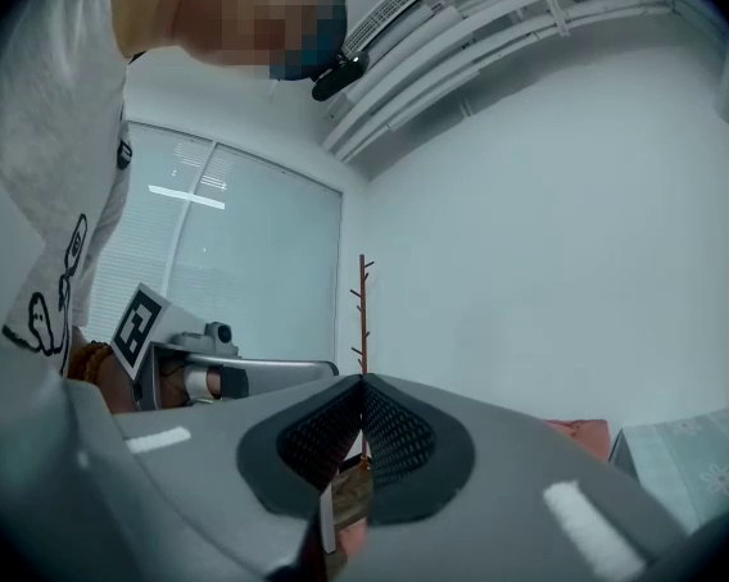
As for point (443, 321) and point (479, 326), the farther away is point (443, 321).
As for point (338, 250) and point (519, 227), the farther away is point (338, 250).
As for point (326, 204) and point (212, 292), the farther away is point (326, 204).
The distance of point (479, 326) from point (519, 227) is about 59.3 cm.
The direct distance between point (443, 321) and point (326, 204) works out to 136.4 cm.
